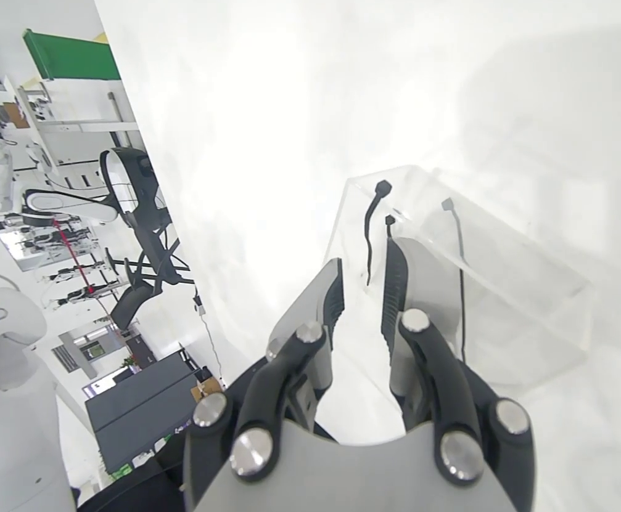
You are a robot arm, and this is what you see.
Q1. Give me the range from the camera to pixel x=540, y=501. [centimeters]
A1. 13.0

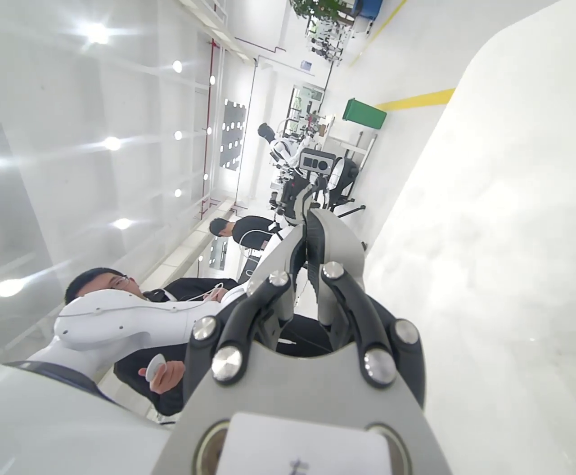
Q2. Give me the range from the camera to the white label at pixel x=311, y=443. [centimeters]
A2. 4.4

